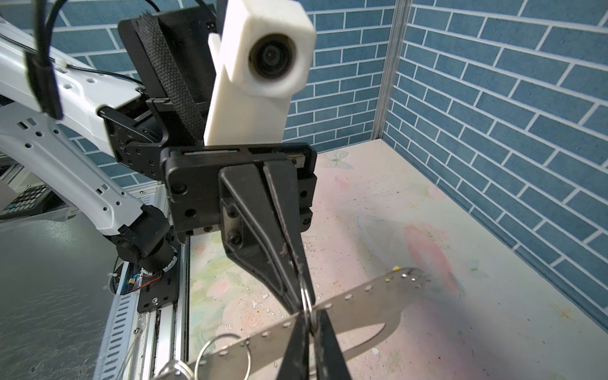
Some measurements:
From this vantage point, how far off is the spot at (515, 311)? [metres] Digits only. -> 0.412
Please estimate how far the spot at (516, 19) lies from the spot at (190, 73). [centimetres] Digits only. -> 60.8
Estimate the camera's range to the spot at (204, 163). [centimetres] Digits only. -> 11.0
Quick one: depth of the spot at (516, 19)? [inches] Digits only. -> 16.4
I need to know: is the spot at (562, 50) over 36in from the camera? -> Nope.
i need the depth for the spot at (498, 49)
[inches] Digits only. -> 17.8
